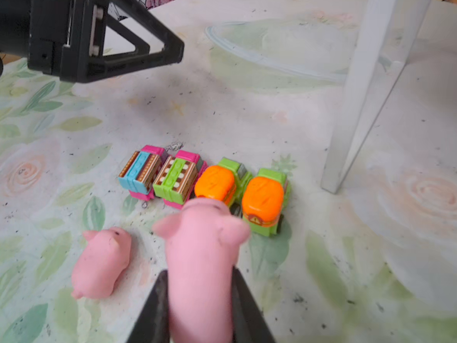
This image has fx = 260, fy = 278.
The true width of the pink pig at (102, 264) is 3.1 cm.
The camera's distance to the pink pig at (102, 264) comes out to 17.1 cm.
